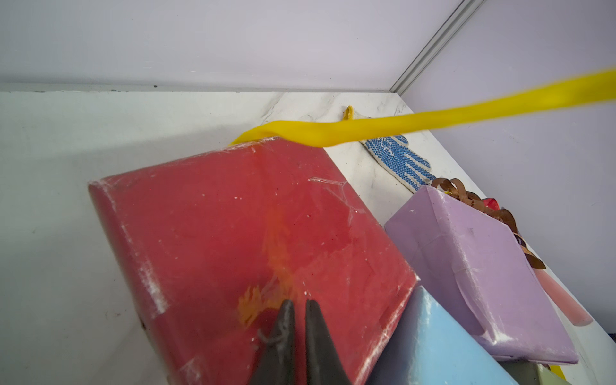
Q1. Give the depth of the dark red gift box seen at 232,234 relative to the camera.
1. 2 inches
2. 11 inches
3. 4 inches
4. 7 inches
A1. 3

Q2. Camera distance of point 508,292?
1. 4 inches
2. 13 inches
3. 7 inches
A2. 3

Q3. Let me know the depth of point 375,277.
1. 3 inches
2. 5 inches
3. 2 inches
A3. 2

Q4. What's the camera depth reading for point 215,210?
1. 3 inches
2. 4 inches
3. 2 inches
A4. 2

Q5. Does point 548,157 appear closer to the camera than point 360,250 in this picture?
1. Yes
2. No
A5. 2

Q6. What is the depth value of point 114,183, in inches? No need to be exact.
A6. 4 inches

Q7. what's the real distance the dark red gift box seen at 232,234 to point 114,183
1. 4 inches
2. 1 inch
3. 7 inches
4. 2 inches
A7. 4

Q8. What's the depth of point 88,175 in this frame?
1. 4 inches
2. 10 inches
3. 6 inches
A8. 3

